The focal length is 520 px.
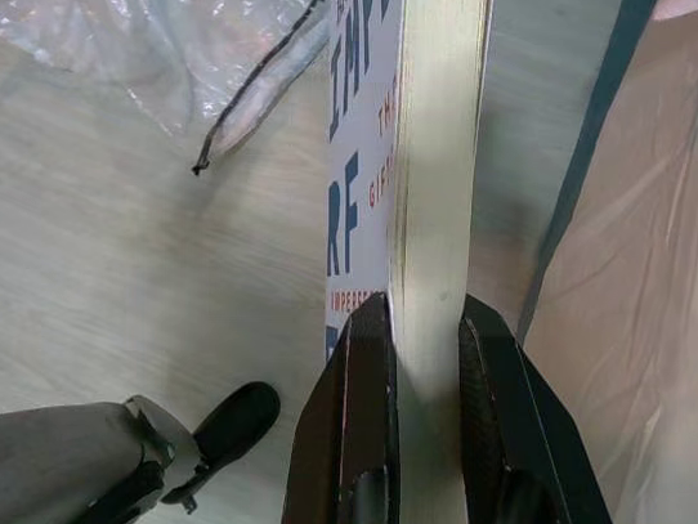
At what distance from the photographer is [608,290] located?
38.2 cm

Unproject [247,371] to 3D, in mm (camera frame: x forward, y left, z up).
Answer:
(717, 136, -148)

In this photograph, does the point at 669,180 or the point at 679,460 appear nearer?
the point at 679,460

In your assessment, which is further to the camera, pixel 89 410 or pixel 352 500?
pixel 89 410

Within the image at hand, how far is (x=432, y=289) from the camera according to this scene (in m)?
0.087

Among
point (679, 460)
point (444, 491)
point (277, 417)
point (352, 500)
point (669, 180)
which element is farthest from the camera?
point (277, 417)

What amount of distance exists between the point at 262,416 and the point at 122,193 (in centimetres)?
39.4

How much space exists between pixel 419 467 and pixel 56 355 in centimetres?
80.4

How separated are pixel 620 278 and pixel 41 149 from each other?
2.770 feet

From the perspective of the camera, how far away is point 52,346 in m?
0.766

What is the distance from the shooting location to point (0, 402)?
0.762 metres

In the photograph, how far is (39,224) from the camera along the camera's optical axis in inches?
31.85

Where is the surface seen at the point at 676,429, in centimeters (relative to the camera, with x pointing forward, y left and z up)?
(26.1, -16.9, -8.6)

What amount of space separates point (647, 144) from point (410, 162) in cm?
39.2

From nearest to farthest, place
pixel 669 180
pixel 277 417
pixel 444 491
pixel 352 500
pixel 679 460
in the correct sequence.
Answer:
pixel 352 500 < pixel 444 491 < pixel 679 460 < pixel 669 180 < pixel 277 417

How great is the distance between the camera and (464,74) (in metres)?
0.085

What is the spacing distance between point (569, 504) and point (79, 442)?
341mm

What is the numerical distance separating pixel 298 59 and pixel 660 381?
0.651 meters

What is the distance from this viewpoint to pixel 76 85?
0.832m

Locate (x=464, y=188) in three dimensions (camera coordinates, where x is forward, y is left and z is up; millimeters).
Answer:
(85, -19, 12)

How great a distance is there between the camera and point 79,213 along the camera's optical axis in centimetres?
80.1

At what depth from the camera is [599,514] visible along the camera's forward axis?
0.062 m
